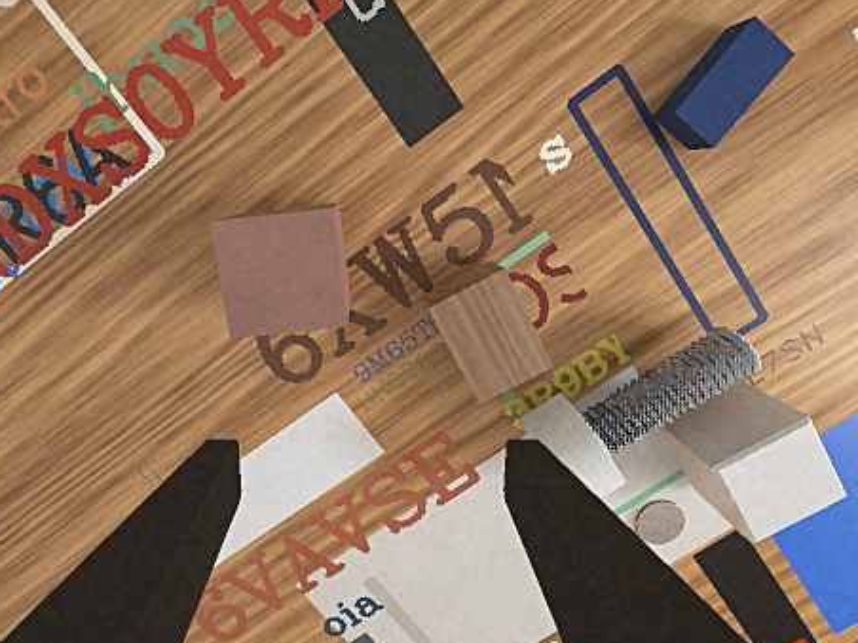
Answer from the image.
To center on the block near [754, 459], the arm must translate right.
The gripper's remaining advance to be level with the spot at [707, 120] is seven centimetres.
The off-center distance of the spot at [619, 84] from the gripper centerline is nine centimetres right.
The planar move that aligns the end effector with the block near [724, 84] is twelve centimetres right and ten centimetres up.
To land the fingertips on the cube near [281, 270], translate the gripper three centimetres left, four centimetres up and five centimetres forward.
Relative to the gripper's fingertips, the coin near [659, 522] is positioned twelve centimetres right, eight centimetres down and nine centimetres forward.
